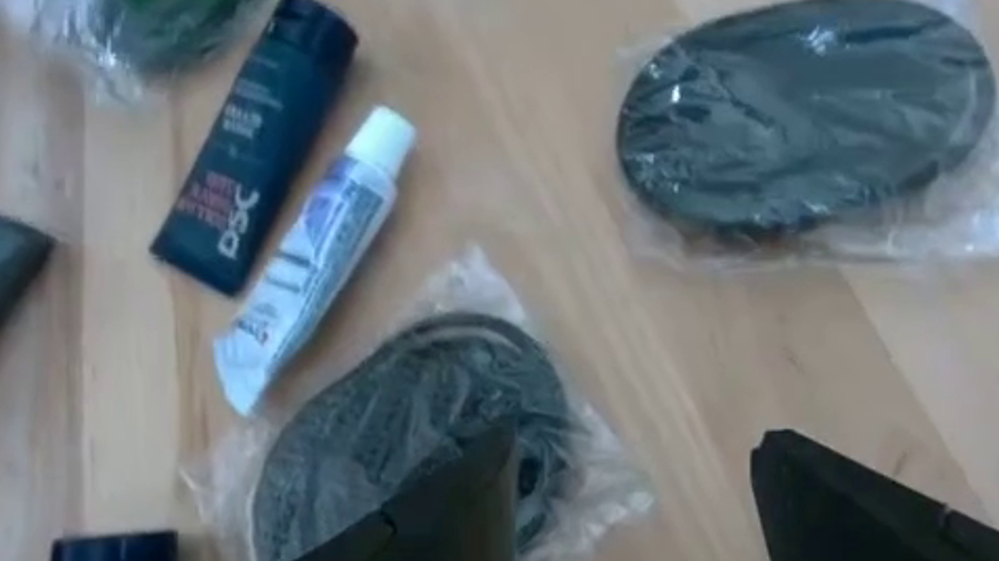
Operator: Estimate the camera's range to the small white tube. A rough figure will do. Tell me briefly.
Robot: The small white tube has a depth from the camera of 20 centimeters.
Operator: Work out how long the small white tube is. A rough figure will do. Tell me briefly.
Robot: The maximum extent of the small white tube is roughly 10 centimeters.
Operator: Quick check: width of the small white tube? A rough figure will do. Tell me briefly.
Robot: In reality, the small white tube is 2 centimeters wide.
